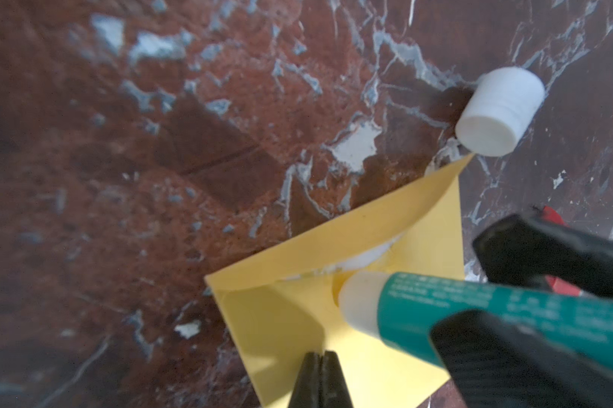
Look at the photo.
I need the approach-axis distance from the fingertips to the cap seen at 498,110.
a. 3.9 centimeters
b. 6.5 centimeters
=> a.
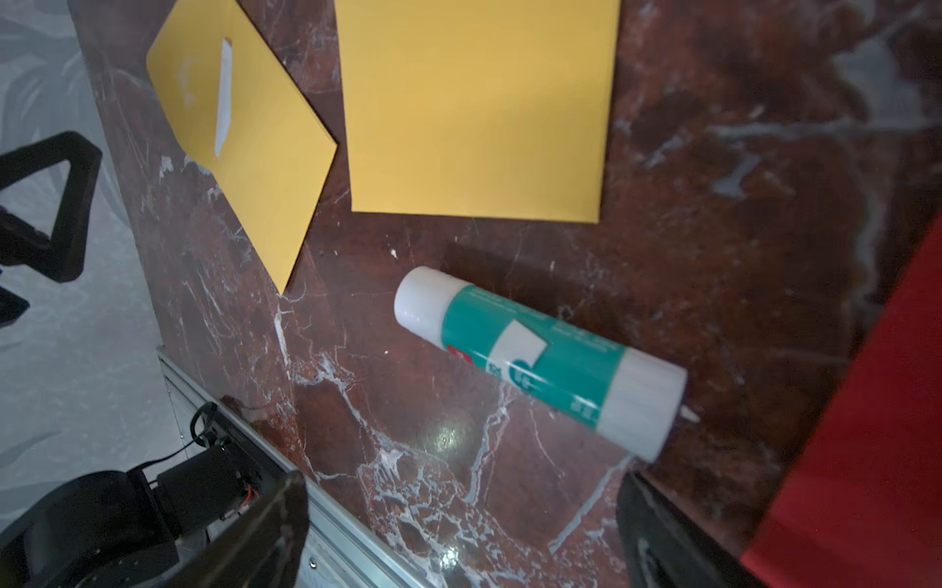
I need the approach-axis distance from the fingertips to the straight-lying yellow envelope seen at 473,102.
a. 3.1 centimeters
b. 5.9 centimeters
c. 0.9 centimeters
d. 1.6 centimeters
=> b.
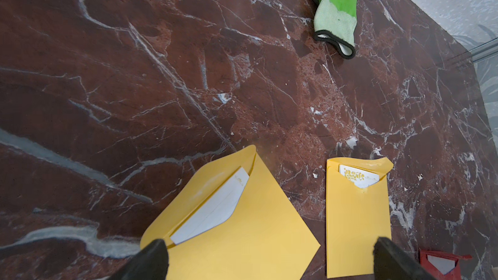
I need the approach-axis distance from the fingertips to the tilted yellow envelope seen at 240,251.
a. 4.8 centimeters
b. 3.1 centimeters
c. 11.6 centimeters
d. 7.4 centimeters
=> a.
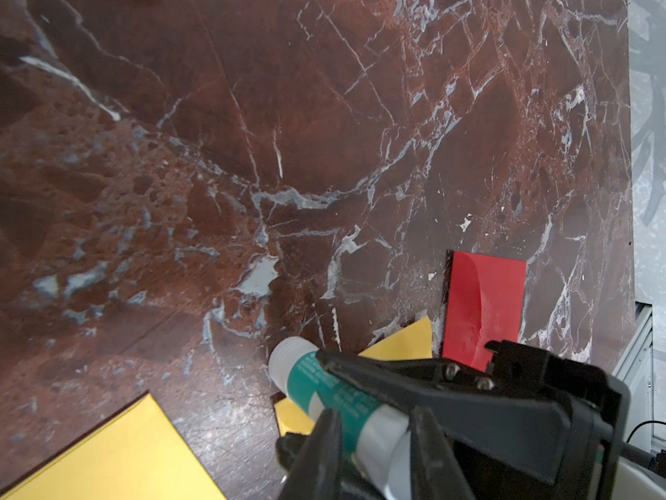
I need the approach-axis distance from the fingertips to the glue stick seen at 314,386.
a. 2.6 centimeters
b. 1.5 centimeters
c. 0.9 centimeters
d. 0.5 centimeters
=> a.
